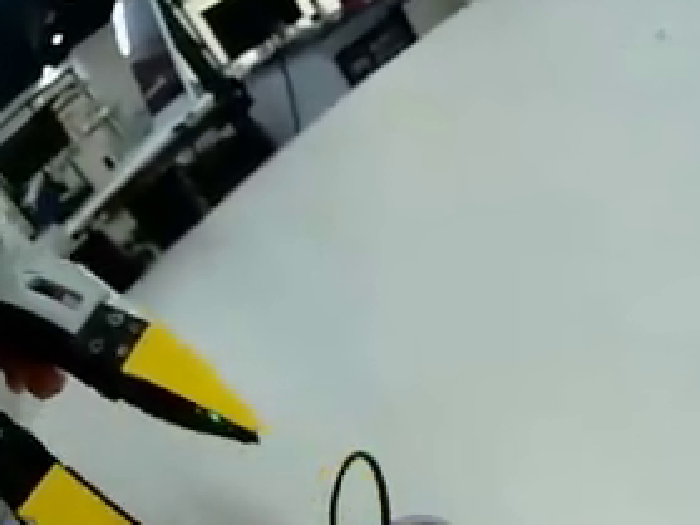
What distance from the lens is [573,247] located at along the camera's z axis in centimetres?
23.5

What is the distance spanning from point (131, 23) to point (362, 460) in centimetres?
81.4

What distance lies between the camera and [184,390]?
5.92 inches

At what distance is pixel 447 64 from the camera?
0.616m

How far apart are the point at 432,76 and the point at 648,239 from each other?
451mm

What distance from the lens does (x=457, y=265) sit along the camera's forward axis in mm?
276

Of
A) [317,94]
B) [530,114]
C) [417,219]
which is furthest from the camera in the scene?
[317,94]

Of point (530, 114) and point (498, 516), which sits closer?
point (498, 516)

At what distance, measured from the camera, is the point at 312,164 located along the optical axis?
56.7 cm

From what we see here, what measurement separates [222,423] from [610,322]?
5.75 inches

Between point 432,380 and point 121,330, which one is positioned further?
point 432,380

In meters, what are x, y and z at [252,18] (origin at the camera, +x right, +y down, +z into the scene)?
(-0.511, -1.230, 2.465)

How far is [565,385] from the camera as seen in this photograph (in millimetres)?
178

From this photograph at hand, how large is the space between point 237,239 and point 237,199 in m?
0.133

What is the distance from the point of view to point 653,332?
172 mm

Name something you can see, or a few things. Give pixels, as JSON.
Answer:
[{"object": "ring", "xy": [342, 488]}]

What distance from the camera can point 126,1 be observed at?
2.389ft

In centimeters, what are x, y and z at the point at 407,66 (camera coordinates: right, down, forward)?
(7.9, -27.9, 71.8)
